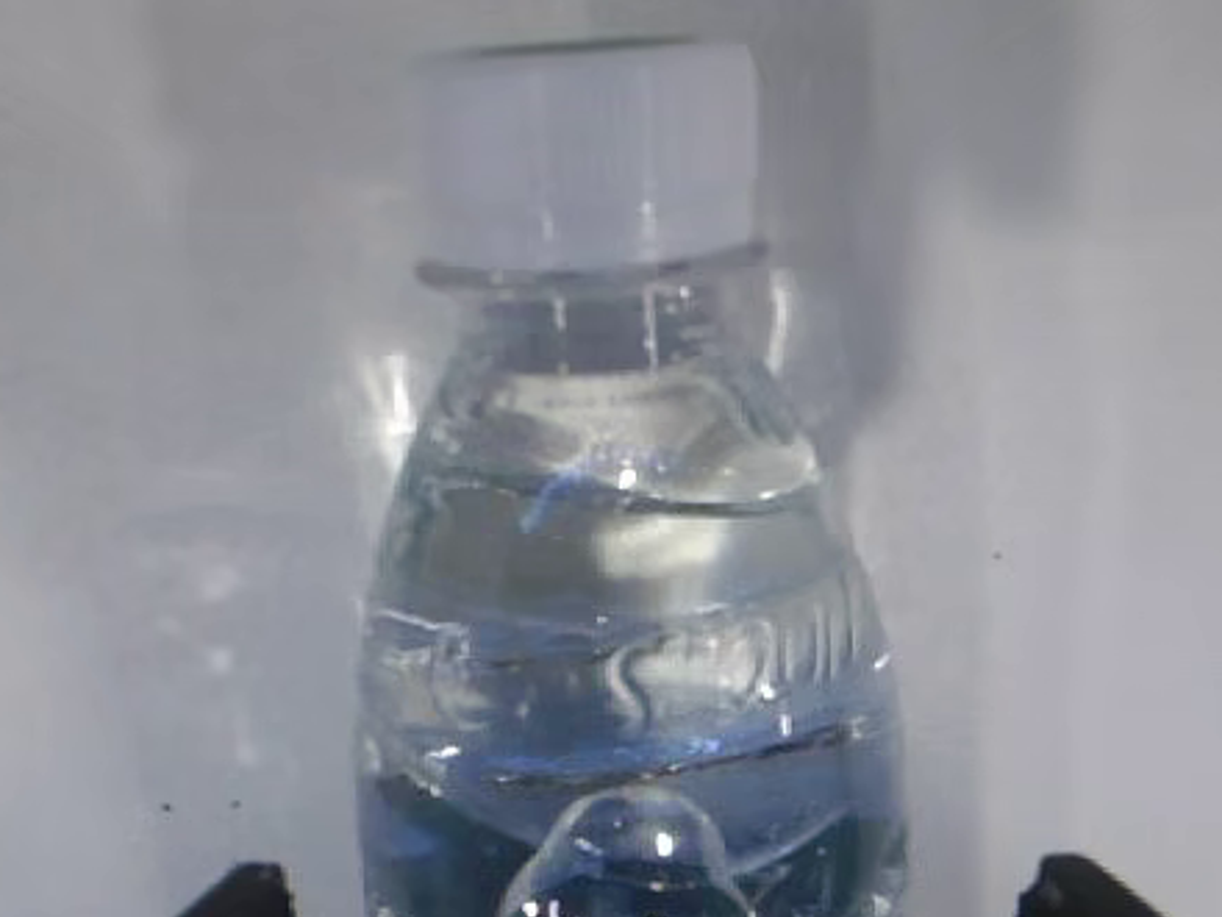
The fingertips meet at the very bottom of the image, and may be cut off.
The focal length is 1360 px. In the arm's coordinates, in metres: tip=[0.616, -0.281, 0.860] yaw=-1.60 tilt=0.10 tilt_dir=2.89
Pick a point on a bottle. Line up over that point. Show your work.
Bottle: pixel (631, 762)
Where the gripper would land: (651, 846)
Offset right in the image ≈ -0.002 m
Offset up in the image ≈ 0.006 m
Image right, in the arm's axes = (cos(yaw), sin(yaw)) = (cos(-1.60), sin(-1.60)) = (-0.029, -1.000)
Image up, in the arm's axes = (-sin(yaw), cos(yaw)) = (1.000, -0.029)
Move = offset right × image right + offset up × image up = -0.002 × (-0.029, -1.000) + 0.006 × (1.000, -0.029) = (0.006, 0.002) m
Goal = tip + move = (0.616, -0.281) + (0.006, 0.002) = (0.622, -0.279) m
Distance to move = √(0.006² + 0.002²) = 0.006 m
Lined up to begin with (within 0.02 m)? 0.006 < 0.02, so yes
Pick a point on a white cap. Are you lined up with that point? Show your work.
White cap: pixel (606, 154)
Where the gripper would land: (651, 846)
Offset right in the image ≈ -0.005 m
Offset up in the image ≈ 0.050 m
Image right, in the arm's axes = (cos(yaw), sin(yaw)) = (cos(-1.60), sin(-1.60)) = (-0.029, -1.000)
Image up, in the arm's axes = (-sin(yaw), cos(yaw)) = (1.000, -0.029)
Move = offset right × image right + offset up × image up = -0.005 × (-0.029, -1.000) + 0.050 × (1.000, -0.029) = (0.050, 0.004) m
Goal = tip + move = (0.616, -0.281) + (0.050, 0.004) = (0.666, -0.277) m
Distance to move = √(0.050² + 0.004²) = 0.050 m
Lined up (within 0.02 m)? 0.050 ≥ 0.02, so no
